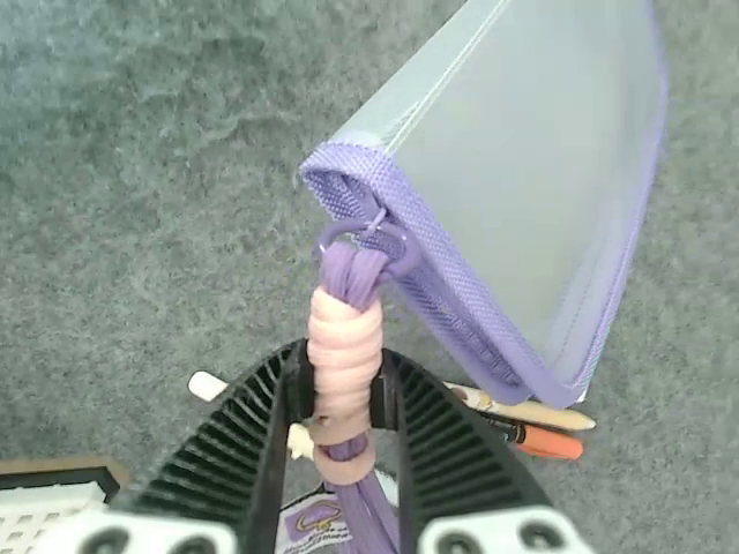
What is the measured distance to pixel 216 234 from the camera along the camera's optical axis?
0.808 ft

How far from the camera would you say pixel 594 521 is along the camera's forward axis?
0.314 m

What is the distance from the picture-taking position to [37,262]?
0.762ft

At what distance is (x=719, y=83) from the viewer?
0.297m

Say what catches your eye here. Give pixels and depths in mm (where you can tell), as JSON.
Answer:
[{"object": "translucent pouch", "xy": [525, 196]}, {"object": "wooden pencil", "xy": [525, 409]}, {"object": "orange pen", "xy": [545, 439], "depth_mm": 288}]

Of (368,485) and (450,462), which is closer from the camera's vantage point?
(450,462)

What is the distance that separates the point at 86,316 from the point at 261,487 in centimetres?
19.3

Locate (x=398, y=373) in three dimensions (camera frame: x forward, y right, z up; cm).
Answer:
(11.9, 0.4, -2.2)

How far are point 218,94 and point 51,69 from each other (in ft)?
0.228

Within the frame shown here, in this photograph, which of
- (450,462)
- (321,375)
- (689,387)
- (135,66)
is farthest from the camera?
(689,387)

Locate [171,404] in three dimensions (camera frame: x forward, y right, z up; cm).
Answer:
(25.2, -10.1, -6.1)

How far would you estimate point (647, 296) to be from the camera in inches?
11.91

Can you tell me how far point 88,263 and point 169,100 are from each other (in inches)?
3.23

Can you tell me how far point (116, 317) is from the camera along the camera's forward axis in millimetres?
242

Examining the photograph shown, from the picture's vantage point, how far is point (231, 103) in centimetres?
24.1

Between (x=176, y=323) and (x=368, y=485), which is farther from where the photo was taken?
(x=176, y=323)

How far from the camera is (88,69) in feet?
0.744

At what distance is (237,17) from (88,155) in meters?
0.091
